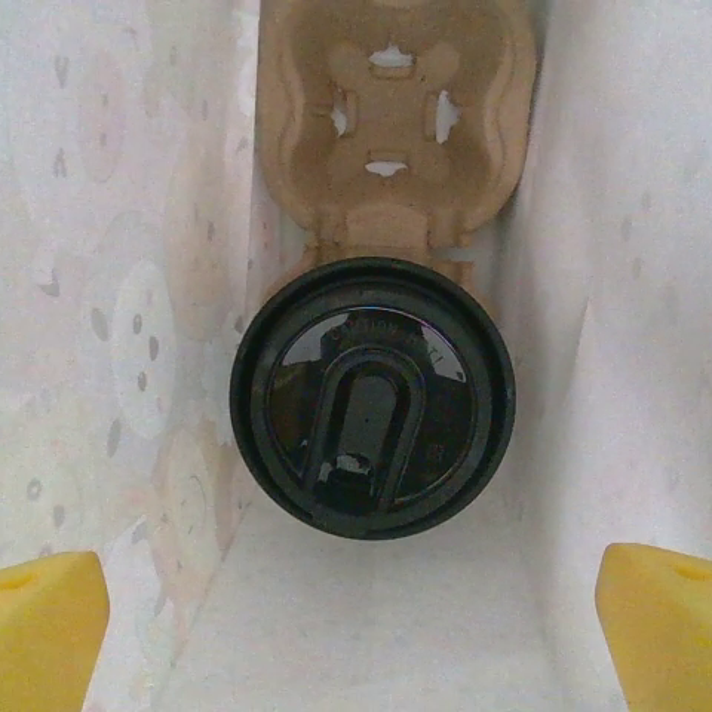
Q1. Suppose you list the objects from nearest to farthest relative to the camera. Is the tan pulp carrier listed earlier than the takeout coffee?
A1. no

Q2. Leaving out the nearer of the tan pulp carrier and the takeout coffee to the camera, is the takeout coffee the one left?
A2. no

